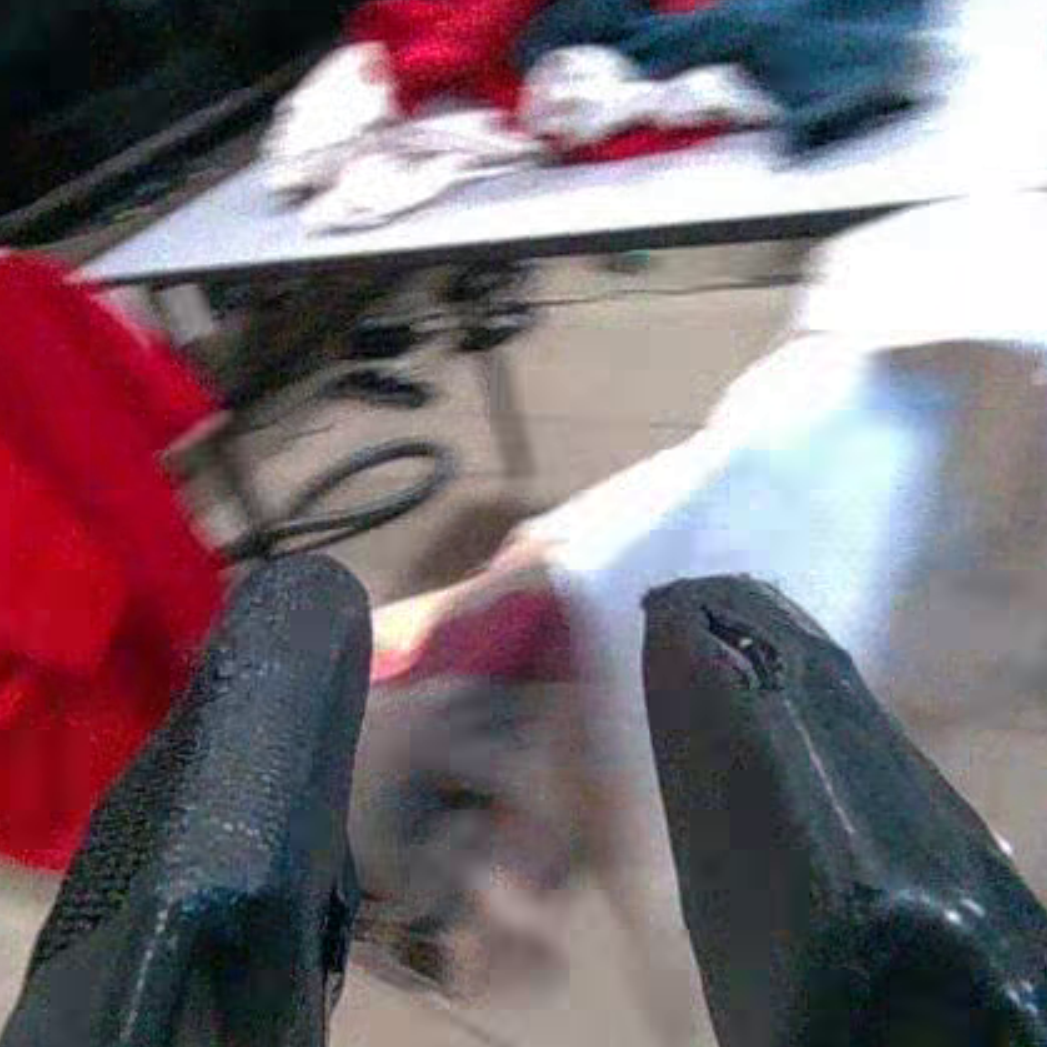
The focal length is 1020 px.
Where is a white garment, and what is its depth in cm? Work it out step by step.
Location: (585, 93)
Opposite edges: (523, 97), (768, 97)
Span in the image = 768 − 523 = 245 px
Real span ≈ 19.9 cm
Depth = focal length × real span ÷ span in the image = 1020 × 19.9 ÷ 245 = 82.8 cm
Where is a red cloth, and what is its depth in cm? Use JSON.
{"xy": [451, 41], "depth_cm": 86.5}
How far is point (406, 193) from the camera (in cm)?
90.2
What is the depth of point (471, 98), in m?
0.90
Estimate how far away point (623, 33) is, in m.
0.83
